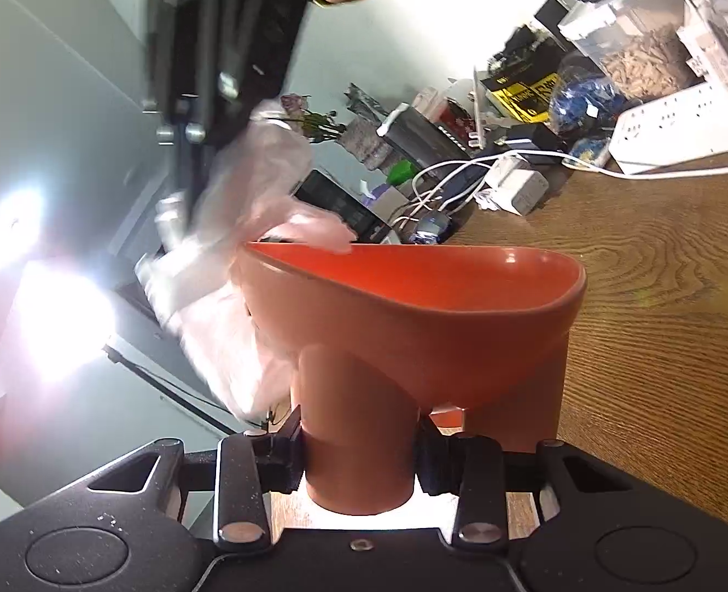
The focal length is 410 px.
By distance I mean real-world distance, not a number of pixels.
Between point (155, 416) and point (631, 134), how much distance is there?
12.686 ft

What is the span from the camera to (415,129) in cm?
73.2

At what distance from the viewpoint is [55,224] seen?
9.998ft

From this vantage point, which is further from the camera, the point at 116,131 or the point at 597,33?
the point at 116,131

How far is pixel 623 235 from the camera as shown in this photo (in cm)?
31.4

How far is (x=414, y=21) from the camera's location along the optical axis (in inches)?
29.42

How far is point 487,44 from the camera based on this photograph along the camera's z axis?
2.172 feet

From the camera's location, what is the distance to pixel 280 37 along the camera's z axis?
0.10m

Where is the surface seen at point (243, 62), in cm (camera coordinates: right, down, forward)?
(-3.3, -6.5, 9.7)

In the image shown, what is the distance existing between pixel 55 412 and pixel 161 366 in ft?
4.12

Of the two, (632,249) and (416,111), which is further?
(416,111)

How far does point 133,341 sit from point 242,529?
3.88m

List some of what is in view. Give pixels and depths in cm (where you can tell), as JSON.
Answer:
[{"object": "orange bowl", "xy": [406, 306]}, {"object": "dark keyboard", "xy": [341, 208]}, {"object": "crumpled white tissue", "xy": [253, 219]}, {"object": "charger", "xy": [510, 180], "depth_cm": 51.3}, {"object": "wooden table", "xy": [680, 339], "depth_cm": 20.9}, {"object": "white power strip", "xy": [691, 120]}]

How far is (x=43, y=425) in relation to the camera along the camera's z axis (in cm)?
289.7

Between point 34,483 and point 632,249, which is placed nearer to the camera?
point 632,249

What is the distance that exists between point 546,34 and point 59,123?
121.46 inches

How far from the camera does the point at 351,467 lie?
0.11 meters

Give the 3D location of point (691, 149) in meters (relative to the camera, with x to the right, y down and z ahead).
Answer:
(0.294, -0.137, 0.263)
